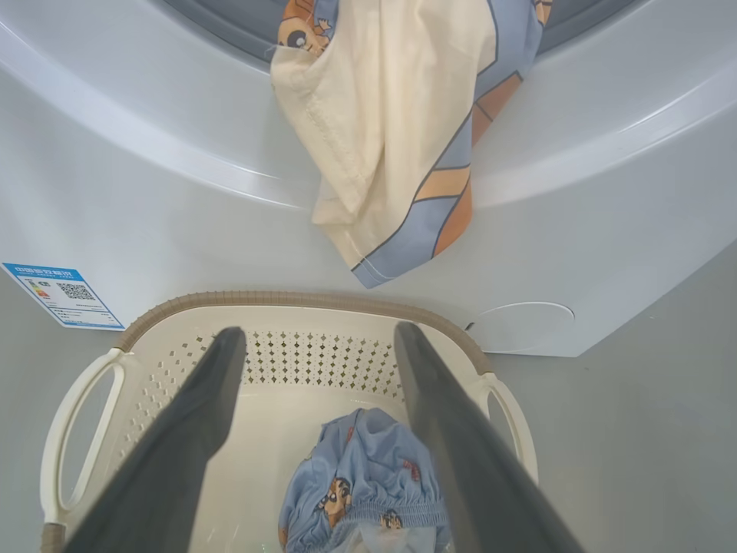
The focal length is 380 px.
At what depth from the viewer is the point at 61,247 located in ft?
0.904

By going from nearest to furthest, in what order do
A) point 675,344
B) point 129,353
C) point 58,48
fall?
point 58,48 → point 129,353 → point 675,344

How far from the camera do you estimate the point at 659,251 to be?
30.1cm

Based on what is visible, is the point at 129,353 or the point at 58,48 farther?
the point at 129,353

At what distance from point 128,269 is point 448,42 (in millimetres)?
292

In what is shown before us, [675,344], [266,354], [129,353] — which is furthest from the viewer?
[675,344]

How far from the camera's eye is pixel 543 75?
20.7 centimetres

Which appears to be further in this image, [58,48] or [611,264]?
[611,264]

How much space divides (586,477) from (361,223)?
1.213 ft

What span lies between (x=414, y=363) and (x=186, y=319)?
273mm

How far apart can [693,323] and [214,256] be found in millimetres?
603

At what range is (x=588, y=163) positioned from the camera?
0.237 meters

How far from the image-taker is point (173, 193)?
238 mm

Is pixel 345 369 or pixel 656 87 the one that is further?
pixel 345 369

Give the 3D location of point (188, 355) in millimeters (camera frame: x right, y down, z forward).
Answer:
(-163, 73, 332)

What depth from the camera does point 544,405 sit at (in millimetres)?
437

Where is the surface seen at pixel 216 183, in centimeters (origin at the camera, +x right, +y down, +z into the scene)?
(-9.9, -6.0, 23.6)

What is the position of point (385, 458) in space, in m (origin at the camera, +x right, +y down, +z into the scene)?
(0.013, 0.145, 0.306)

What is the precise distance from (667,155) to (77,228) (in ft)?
1.278

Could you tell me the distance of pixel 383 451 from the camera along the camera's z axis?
306 millimetres

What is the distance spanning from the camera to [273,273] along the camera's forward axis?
31.2cm

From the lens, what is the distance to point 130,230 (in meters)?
0.264

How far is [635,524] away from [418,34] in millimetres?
468
